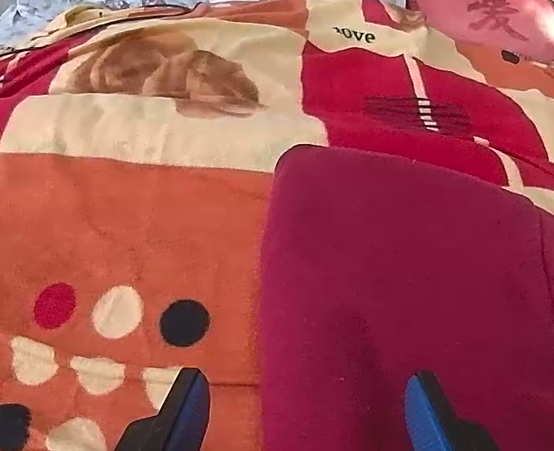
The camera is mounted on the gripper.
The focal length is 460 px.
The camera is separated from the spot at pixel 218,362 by 23.1 cm.
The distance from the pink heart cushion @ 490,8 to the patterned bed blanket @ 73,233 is 87.5 cm.
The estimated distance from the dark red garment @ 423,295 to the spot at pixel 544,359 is 6.1 cm.
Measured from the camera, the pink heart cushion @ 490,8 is 78.5 cm away.
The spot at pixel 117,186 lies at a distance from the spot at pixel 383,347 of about 21.5 cm.
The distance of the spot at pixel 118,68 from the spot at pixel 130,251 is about 21.8 cm.
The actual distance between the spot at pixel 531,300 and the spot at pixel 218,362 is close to 15.8 cm.
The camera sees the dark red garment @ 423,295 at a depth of 18.8 cm.
